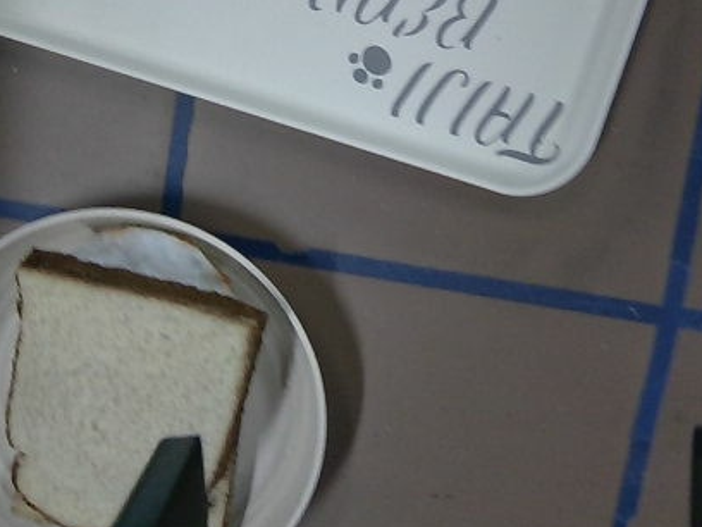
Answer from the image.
**Question:** What is the fingertip distance to the bread at (129, 360)?
Options: 14.4 in | 6.1 in | 9.4 in
**Answer:** 9.4 in

